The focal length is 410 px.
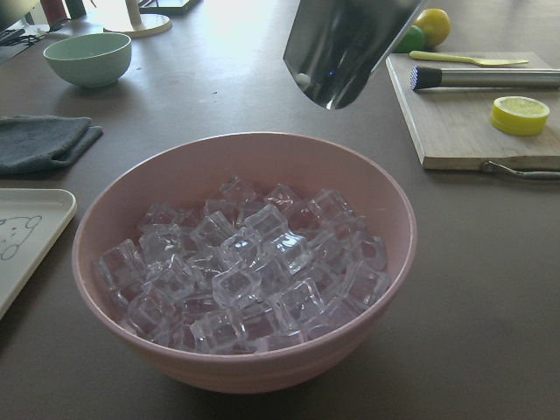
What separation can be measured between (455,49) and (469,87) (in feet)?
0.733

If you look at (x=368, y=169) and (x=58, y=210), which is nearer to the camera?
(x=368, y=169)

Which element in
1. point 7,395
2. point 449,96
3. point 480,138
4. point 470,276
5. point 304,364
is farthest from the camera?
point 449,96

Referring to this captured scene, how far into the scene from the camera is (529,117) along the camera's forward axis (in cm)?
44.6

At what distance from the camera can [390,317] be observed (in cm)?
29.9

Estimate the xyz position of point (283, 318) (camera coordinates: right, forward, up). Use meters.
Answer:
(0.002, 0.237, -0.062)

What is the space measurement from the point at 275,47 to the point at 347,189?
22.33 inches

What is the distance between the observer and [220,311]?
23.9 centimetres

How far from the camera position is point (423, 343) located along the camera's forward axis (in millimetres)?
281

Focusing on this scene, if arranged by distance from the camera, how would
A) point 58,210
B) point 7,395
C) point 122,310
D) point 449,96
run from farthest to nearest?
point 449,96, point 58,210, point 7,395, point 122,310

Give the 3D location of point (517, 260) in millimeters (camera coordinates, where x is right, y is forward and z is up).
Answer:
(197, 337, -40)

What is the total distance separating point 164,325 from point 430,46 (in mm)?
696

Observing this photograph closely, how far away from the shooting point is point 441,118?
1.635 feet

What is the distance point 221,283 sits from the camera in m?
0.250

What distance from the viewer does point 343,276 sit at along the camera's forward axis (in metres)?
0.260

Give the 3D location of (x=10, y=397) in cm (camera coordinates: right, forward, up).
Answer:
(-17.5, 26.1, -12.0)

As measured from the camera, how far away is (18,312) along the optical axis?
1.031 ft

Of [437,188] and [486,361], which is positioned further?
[437,188]

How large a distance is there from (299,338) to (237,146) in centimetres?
17.0

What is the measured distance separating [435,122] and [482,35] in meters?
0.436

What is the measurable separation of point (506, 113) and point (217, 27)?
0.664m

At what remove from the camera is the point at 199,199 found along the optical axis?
0.327m
